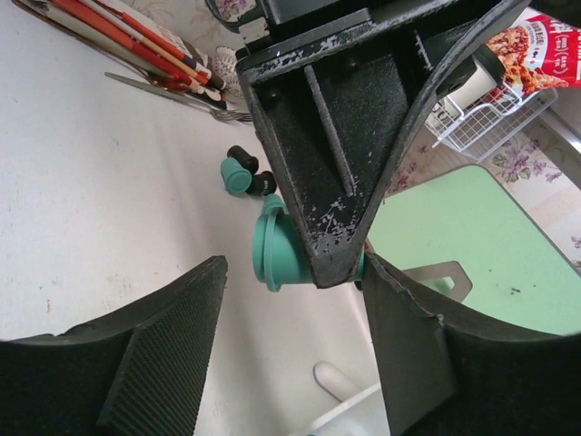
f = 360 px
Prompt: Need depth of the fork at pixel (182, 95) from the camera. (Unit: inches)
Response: 20.8 inches.

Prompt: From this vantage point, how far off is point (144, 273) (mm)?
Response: 299 millimetres.

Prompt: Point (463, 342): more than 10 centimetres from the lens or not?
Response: No.

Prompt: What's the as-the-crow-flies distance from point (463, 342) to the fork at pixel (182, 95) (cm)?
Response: 54.7 centimetres.

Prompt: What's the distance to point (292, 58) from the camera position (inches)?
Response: 4.6 inches.

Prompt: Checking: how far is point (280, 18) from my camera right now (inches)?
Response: 4.6 inches.

